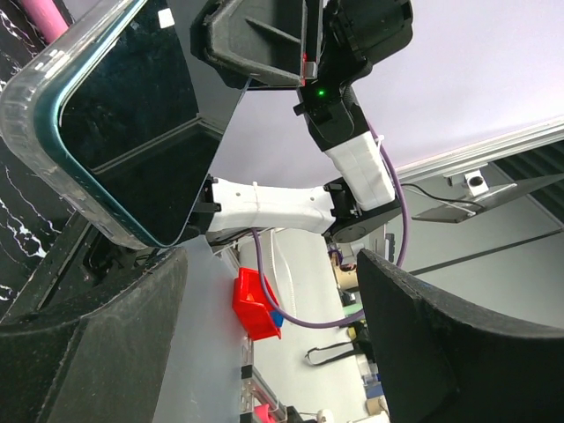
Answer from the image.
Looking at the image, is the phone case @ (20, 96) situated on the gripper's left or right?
Left
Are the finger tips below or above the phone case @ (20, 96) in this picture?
Below
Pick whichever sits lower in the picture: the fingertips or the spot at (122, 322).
The spot at (122, 322)
